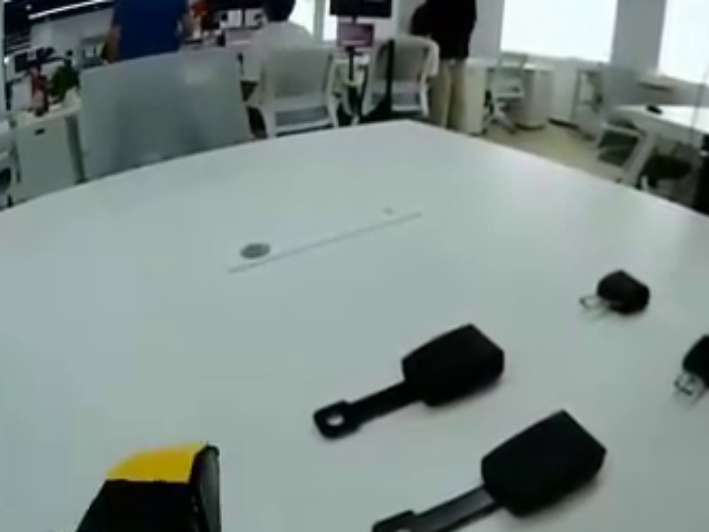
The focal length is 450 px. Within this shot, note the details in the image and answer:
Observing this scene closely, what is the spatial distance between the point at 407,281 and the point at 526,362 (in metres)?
0.17

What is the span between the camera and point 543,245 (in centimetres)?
54.6

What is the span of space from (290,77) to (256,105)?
27.2 cm

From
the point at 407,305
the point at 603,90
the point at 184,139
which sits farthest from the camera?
the point at 603,90

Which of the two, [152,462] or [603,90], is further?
[603,90]

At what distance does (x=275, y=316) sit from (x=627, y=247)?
45.9 centimetres

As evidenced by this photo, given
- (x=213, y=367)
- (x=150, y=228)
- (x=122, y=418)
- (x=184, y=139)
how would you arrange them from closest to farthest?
(x=122, y=418) < (x=213, y=367) < (x=150, y=228) < (x=184, y=139)

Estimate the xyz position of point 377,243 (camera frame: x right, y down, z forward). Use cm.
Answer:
(3.0, -2.8, 57.4)

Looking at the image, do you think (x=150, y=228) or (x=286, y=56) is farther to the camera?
(x=286, y=56)

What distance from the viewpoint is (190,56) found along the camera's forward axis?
1.03 metres

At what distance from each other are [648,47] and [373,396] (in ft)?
13.76

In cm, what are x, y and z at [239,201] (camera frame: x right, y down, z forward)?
(-19.6, -10.4, 73.5)

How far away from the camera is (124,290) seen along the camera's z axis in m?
0.50

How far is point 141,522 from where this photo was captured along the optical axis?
0.07 m

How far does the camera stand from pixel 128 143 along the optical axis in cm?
98.7

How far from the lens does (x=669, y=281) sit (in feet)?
1.47

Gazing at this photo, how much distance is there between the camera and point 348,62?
3360 millimetres

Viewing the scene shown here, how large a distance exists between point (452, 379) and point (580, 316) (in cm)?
17.8

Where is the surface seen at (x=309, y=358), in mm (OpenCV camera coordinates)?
(-41, 81, 393)

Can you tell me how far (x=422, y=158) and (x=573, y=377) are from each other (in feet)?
2.17

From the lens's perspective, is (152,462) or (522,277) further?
(522,277)

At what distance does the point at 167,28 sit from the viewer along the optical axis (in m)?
2.26

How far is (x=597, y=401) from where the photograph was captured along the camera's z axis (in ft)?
1.02
